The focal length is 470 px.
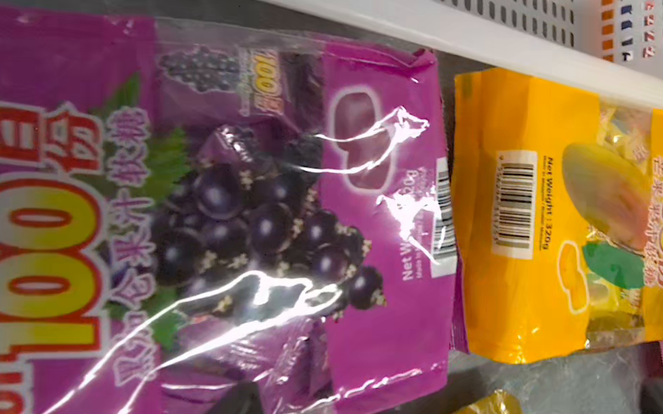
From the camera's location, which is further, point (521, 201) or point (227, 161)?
point (521, 201)

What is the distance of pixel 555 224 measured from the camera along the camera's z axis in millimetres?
210

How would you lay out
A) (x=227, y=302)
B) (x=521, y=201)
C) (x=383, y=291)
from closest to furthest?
(x=227, y=302), (x=383, y=291), (x=521, y=201)

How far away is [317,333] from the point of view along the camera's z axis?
17.2 centimetres

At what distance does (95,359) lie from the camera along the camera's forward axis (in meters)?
0.15

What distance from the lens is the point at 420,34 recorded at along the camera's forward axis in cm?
15.1

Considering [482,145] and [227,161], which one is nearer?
[227,161]

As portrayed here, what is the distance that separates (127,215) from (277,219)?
0.04m

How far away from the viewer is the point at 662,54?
0.26 metres

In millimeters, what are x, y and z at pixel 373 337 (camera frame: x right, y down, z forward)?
(17, 43, 180)

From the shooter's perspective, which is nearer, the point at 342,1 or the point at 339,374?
the point at 342,1

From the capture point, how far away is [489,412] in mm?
253

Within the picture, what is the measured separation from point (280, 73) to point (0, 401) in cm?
10.4

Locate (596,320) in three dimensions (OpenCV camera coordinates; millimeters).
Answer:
(135, 55, 227)

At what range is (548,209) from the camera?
0.21 metres

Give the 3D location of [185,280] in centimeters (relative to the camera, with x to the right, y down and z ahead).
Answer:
(-3.9, 1.8, 15.5)

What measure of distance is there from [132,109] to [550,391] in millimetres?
279

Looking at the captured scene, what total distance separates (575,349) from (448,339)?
0.08m

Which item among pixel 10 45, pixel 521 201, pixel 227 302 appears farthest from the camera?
pixel 521 201

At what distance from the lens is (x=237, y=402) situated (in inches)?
4.07

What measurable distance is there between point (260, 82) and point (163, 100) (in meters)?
0.03

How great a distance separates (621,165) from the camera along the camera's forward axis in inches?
8.96

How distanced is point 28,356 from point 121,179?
0.04m
